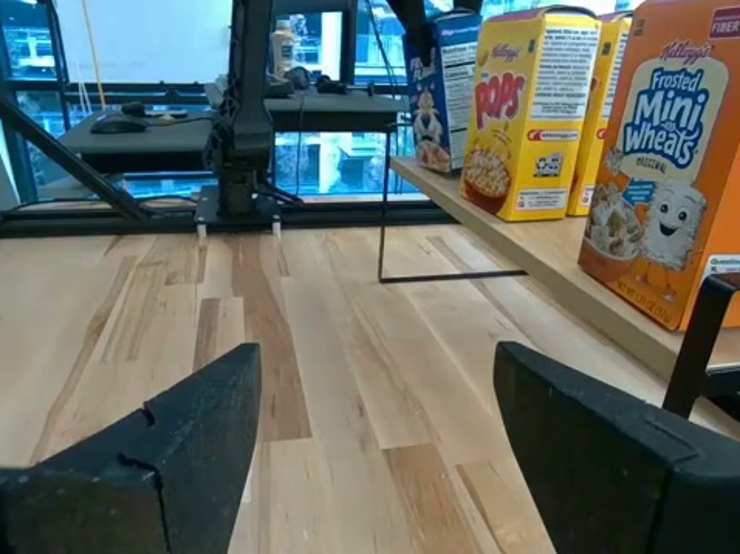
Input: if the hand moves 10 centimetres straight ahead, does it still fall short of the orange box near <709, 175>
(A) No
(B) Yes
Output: A
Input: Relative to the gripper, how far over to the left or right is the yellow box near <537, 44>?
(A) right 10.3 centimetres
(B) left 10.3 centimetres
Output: A
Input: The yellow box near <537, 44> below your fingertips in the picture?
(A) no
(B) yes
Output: A
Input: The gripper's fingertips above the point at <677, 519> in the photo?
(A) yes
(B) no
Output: A
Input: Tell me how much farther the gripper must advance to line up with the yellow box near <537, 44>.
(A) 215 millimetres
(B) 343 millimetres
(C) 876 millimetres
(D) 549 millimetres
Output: A
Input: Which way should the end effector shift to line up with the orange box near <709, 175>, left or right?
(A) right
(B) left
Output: A
